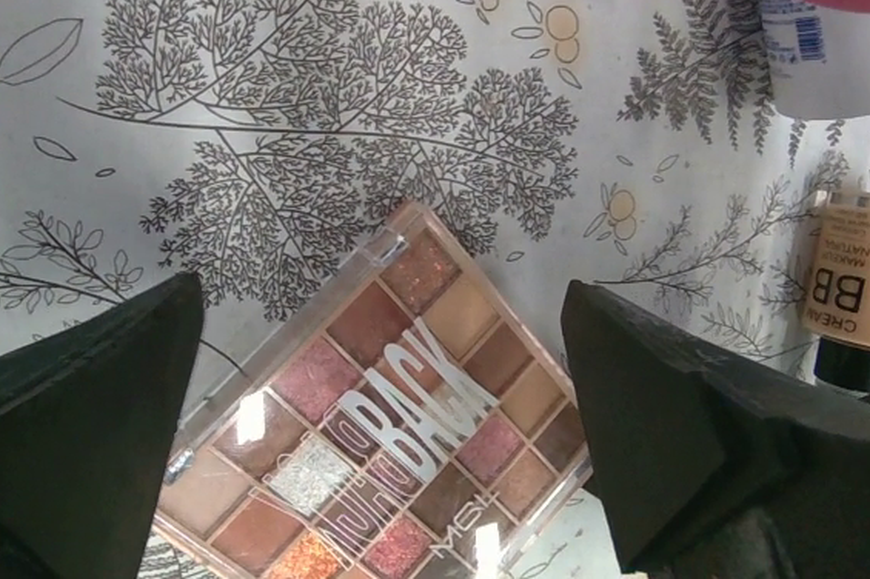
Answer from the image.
- From the wrist camera view, how far is the brown square palette at (379, 462) from the fingertips in mm? Just the number.
= 64
